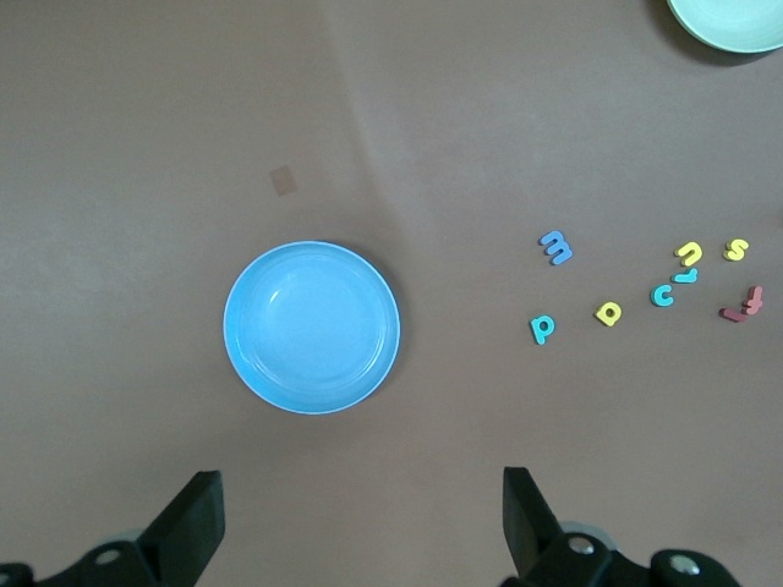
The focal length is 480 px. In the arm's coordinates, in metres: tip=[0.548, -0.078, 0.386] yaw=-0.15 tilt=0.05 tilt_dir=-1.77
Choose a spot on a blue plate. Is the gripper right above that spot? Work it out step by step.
Blue plate: at (311, 321)
Spot straight below the gripper: (387, 308)
Error right in the image ≈ -0.089 m
Error up in the image ≈ -0.015 m
Image right, in the arm's axes = (cos(yaw), sin(yaw)) = (cos(-0.15), sin(-0.15)) = (0.989, -0.149)
Image up, in the arm's axes = (-sin(yaw), cos(yaw)) = (0.149, 0.989)
Move = error right * image right + error up * image up = -0.089 * (0.989, -0.149) + (-0.015) * (0.149, 0.989) = (-0.090, -0.002) m
Target = tip + move = (0.548, -0.078) + (-0.090, -0.002) = (0.458, -0.080) m
Distance to move = sqrt((-0.090)^2 + (-0.002)^2) = 0.090 m
Lined up (within 0.02 m)? 0.090 >= 0.02, so no
